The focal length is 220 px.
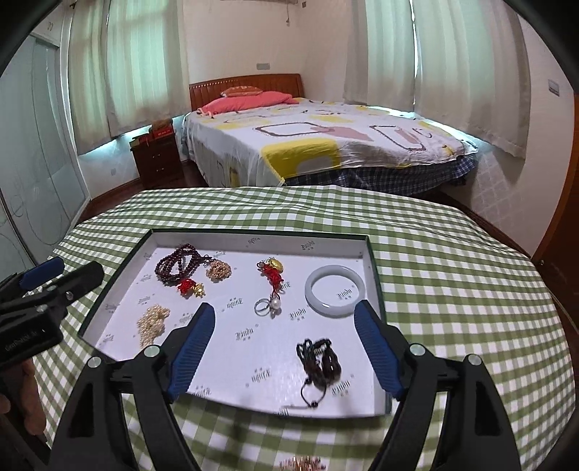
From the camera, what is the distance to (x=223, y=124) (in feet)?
3.015

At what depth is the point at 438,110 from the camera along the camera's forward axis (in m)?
0.991

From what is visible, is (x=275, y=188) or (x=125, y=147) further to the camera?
(x=125, y=147)

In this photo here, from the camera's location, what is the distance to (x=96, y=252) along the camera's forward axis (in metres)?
0.338

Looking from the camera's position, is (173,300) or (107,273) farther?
(107,273)

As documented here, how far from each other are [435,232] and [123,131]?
251.3 centimetres

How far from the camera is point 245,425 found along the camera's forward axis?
142mm

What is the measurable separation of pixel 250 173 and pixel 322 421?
1.735 feet

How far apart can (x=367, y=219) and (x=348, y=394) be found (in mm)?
285

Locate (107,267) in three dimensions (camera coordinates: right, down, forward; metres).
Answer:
(-0.309, 0.032, 0.300)

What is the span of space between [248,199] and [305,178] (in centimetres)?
18.1

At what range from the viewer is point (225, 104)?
1659mm

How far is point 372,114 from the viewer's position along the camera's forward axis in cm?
114.0

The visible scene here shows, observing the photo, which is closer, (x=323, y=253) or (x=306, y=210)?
(x=323, y=253)

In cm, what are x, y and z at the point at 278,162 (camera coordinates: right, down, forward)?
(-1.0, -20.4, 49.5)

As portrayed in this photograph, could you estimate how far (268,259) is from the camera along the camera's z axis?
29.3 cm

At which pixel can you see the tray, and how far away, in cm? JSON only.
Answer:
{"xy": [373, 276], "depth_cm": 22.7}

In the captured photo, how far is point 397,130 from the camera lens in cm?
81.7
